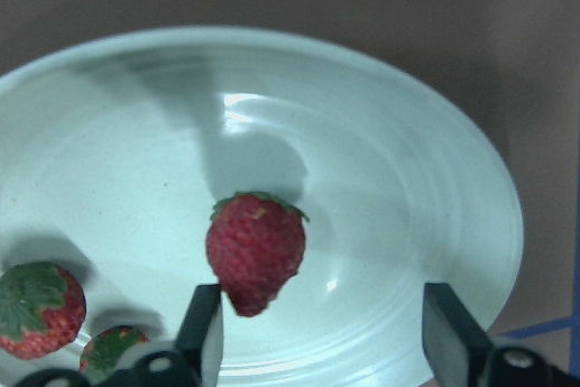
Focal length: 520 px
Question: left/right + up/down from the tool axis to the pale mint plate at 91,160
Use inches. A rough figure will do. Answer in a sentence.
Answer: Shift it 3 inches to the left and 2 inches up.

